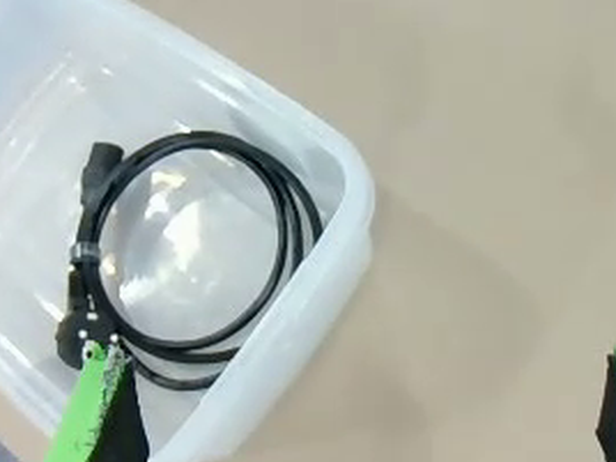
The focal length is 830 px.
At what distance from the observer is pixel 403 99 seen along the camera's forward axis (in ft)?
1.752

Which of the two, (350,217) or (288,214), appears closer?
(350,217)

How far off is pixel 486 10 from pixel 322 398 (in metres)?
0.276

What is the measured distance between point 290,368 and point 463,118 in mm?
191

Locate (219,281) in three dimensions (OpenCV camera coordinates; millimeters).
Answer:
(-56, 32, 522)

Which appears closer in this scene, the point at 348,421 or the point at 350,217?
the point at 350,217

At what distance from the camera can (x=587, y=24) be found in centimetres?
51.4

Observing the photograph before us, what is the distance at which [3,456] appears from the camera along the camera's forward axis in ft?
4.773

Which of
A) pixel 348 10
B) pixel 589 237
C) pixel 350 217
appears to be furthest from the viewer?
pixel 348 10

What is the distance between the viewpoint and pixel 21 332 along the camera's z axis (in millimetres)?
512

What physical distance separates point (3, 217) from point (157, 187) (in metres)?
0.126

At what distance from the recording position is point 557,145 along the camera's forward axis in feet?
1.620

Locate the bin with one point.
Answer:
(327,173)

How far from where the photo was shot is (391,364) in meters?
0.480

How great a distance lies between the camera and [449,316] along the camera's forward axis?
47.9 centimetres

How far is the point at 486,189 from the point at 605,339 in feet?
0.383

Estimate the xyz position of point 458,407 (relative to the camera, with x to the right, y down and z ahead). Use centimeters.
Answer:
(8.4, 10.1, 46.1)

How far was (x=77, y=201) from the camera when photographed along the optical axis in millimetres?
569
